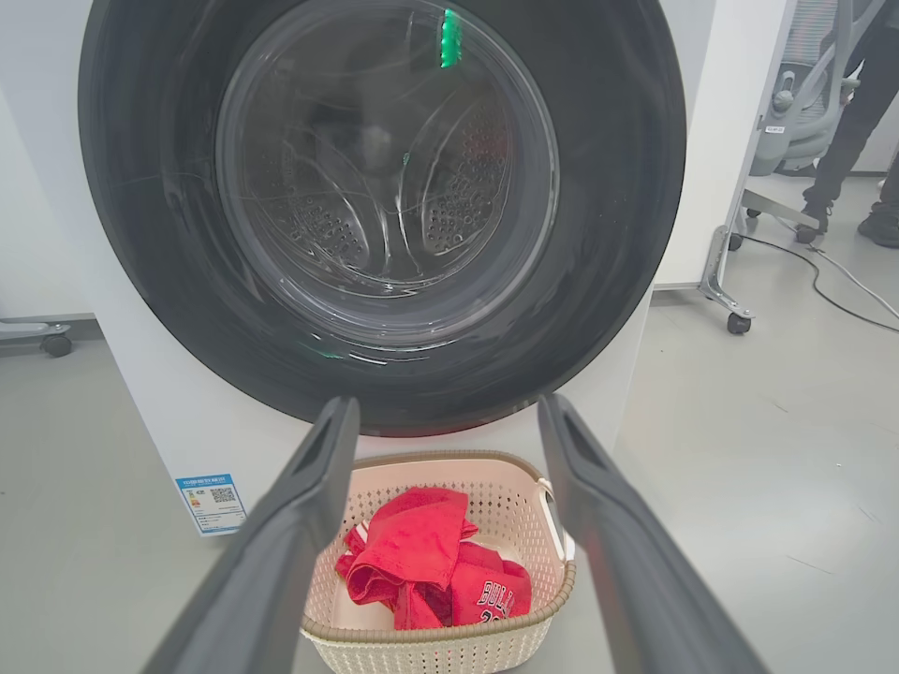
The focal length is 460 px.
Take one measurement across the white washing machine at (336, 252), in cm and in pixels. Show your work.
Physical span ≈ 51.4 cm
Opposite edges: (76, 252), (662, 252)
Span in pixels = 662 - 76 = 586 px
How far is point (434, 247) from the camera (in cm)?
49.1
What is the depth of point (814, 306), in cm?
126.0
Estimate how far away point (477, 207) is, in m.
0.468
